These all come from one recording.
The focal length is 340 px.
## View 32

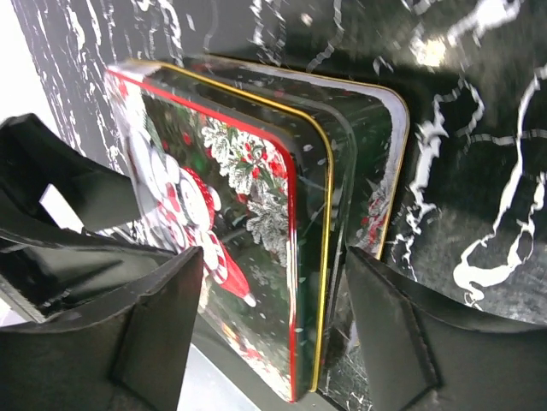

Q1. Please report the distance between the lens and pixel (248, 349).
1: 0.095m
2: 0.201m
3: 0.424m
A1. 2

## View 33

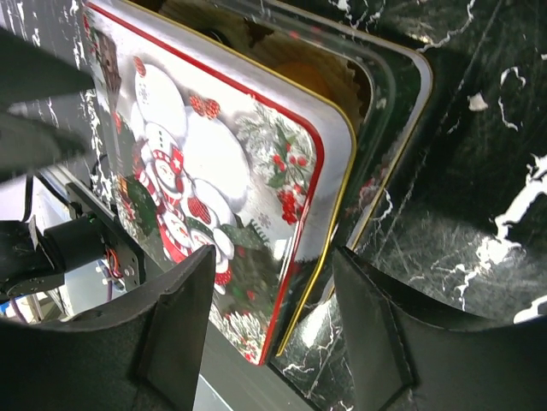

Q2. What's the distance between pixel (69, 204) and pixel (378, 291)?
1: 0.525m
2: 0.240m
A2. 1

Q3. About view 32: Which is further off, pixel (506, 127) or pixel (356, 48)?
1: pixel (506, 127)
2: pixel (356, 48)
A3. 2

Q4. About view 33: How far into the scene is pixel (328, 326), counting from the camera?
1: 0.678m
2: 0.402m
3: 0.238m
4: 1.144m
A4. 3

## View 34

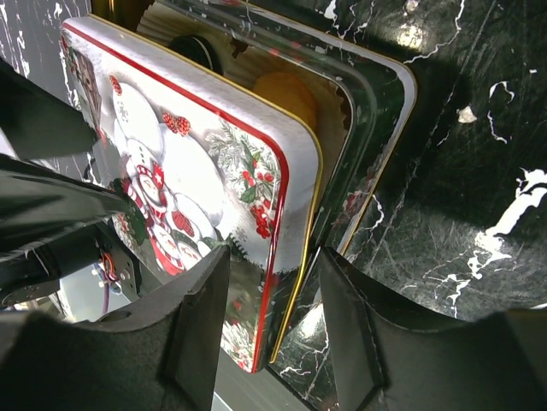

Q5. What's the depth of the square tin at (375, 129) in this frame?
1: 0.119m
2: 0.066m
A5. 1

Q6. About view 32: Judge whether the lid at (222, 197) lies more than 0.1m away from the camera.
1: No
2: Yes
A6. 2

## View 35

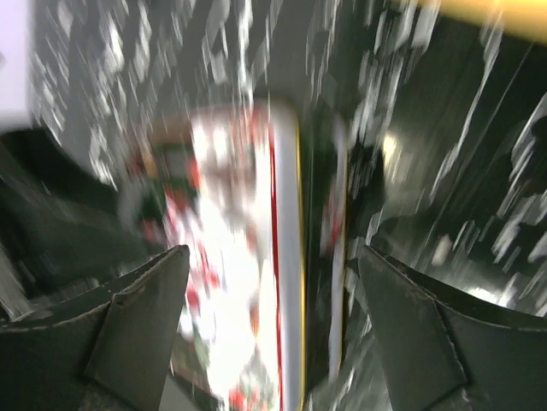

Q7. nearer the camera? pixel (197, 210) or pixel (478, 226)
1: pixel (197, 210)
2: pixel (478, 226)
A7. 2

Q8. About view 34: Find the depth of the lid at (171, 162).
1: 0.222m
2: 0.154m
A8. 2

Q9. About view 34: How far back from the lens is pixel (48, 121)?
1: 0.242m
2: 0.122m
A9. 1

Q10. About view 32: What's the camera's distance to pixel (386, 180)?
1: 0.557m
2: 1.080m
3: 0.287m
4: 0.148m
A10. 4

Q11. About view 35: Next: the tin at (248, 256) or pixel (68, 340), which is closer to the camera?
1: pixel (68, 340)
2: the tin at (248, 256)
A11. 1

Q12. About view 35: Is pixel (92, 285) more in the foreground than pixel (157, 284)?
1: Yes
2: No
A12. 2

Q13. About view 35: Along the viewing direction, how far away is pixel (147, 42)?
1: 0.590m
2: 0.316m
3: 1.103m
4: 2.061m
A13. 2

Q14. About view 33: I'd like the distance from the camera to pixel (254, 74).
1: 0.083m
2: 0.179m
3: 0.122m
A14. 3

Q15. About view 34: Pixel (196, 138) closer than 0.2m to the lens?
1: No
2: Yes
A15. 2

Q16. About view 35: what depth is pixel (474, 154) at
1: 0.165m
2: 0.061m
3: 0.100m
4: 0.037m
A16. 1

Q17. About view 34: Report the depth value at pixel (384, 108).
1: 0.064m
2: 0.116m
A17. 2

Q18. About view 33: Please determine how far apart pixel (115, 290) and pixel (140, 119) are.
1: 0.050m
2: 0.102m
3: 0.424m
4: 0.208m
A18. 3

